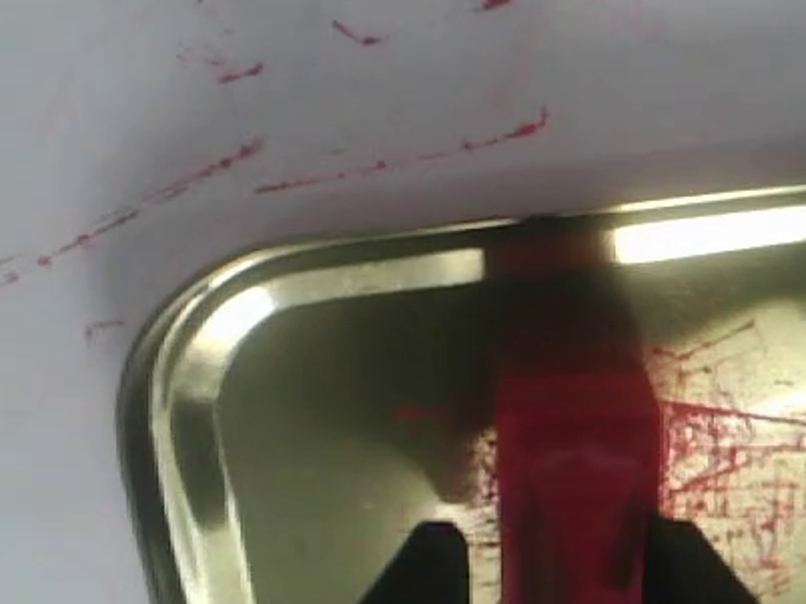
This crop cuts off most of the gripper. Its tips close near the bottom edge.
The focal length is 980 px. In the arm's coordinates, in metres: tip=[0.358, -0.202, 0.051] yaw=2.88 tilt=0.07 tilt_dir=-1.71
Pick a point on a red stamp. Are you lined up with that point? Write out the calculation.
Red stamp: pixel (574, 472)
Going straight down, the gripper lands at: (554, 591)
Error right in the picture ≈ 0.002 m
Error up in the picture ≈ 0.015 m
Picture right, in the arm's axes = (cos(yaw), sin(yaw)) = (cos(2.88), sin(2.88)) = (-0.966, 0.259)
Picture up, in the arm's axes = (-sin(yaw), cos(yaw)) = (-0.259, -0.966)
Move = error right × picture right + error up × picture up = 0.002 × (-0.966, 0.259) + 0.015 × (-0.259, -0.966) = (-0.006, -0.014) m
New position = tip + move = (0.358, -0.202) + (-0.006, -0.014) = (0.352, -0.216) m
Length of the move = √((-0.006)² + (-0.014)²) = 0.015 m
Lined up (within 0.02 m)? 0.015 < 0.02, so yes
